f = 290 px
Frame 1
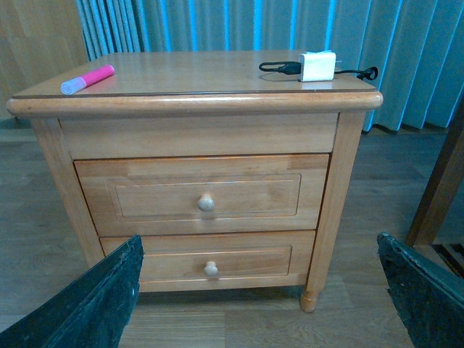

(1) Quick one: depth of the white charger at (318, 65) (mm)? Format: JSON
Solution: {"estimate_mm": 409}
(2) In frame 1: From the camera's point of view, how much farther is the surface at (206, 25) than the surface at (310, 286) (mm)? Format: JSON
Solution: {"estimate_mm": 754}
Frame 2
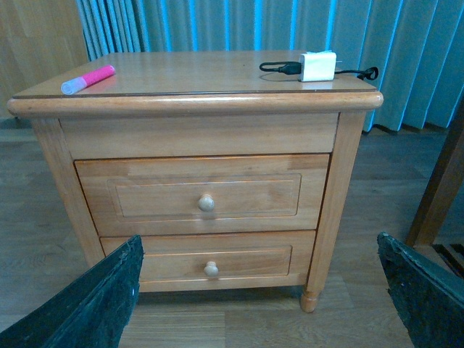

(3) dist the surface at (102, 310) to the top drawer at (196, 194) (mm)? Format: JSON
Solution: {"estimate_mm": 378}
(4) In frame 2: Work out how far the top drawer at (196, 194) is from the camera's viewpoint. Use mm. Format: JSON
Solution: {"estimate_mm": 450}
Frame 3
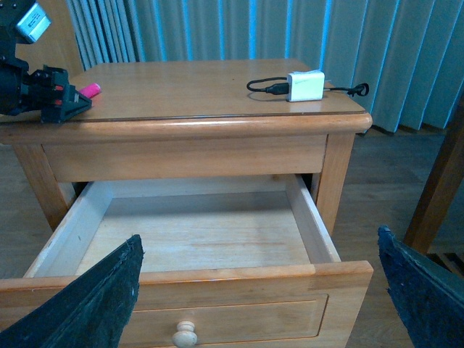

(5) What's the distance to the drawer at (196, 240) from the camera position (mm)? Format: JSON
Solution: {"estimate_mm": 457}
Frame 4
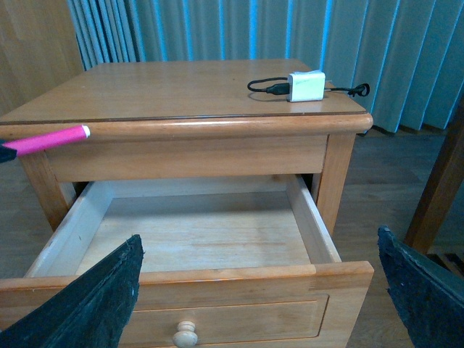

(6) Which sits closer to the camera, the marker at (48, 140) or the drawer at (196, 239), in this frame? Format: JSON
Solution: {"estimate": "marker"}
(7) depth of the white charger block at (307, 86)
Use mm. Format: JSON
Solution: {"estimate_mm": 403}
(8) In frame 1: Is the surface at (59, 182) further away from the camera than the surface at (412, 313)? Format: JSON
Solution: {"estimate": true}
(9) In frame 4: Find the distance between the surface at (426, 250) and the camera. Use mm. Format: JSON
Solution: {"estimate_mm": 789}
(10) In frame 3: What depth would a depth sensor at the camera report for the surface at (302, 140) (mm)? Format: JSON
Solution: {"estimate_mm": 390}
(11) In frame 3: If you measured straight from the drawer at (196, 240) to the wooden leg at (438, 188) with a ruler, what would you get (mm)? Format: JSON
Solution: {"estimate_mm": 590}
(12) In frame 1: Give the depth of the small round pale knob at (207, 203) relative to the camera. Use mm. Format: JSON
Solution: {"estimate_mm": 445}
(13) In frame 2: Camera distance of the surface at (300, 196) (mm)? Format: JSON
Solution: {"estimate_mm": 469}
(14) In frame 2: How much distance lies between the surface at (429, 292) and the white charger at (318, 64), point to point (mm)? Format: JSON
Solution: {"estimate_mm": 389}
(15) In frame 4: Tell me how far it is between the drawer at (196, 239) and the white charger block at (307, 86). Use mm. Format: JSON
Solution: {"estimate_mm": 282}
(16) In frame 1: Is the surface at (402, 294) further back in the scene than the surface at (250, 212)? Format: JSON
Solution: {"estimate": false}
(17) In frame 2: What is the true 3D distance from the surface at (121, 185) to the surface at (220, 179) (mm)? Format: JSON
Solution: {"estimate_mm": 149}
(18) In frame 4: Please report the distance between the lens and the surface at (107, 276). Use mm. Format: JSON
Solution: {"estimate_mm": 76}
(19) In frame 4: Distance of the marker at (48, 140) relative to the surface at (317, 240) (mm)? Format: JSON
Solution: {"estimate_mm": 328}
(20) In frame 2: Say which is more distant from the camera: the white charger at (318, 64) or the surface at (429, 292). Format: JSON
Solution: {"estimate": "white charger at (318, 64)"}
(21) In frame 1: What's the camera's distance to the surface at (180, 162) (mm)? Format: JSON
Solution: {"estimate_mm": 420}
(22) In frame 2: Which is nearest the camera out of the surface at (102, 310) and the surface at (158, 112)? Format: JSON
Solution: {"estimate": "surface at (102, 310)"}
